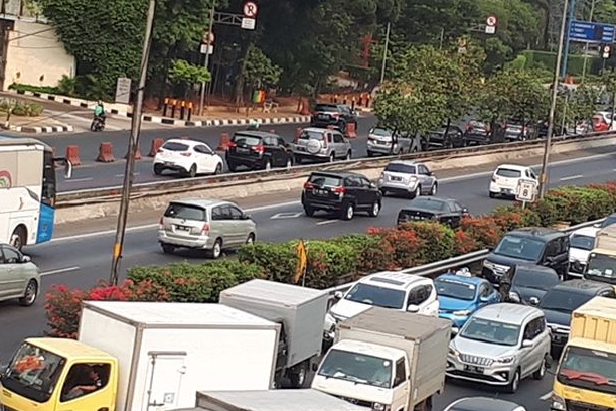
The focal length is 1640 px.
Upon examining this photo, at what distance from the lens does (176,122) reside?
260 feet

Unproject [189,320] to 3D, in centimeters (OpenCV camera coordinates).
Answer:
(-178, 174, 2468)

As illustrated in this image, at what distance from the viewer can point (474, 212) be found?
57.2 metres

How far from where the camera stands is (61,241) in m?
43.7

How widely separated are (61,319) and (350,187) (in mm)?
24263

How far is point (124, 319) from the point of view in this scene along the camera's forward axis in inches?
947

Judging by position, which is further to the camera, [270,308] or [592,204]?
[592,204]

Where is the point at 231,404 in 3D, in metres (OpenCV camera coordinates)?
(-1.03, 2.66, 21.87)

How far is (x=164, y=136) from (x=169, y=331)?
49.5 meters

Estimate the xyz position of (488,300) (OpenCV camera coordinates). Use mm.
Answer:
(4129, 2172, 37262)

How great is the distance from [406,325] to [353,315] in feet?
9.25

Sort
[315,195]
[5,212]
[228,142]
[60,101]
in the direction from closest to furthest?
[5,212], [315,195], [228,142], [60,101]

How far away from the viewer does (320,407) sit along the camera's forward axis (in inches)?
879

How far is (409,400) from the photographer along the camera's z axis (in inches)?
1090

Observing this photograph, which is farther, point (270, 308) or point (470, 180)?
point (470, 180)

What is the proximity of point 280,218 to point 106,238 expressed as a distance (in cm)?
804

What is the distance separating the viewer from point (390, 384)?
27.0m

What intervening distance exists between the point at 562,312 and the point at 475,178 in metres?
33.3

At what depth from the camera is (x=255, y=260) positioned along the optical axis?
115 ft

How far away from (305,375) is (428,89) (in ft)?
147

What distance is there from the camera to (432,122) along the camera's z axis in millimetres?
72699

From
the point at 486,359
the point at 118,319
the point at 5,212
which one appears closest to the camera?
the point at 118,319

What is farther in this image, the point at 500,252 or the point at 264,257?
the point at 500,252
